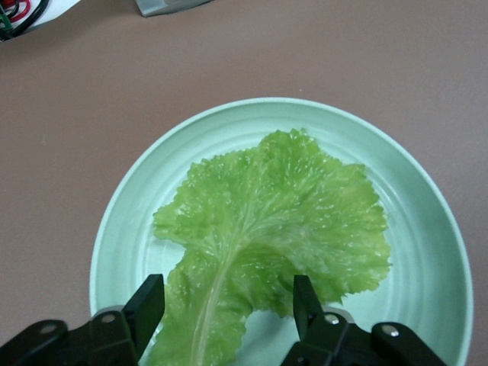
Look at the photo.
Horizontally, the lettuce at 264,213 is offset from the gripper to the right.
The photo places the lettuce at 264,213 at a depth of 0.166 meters.
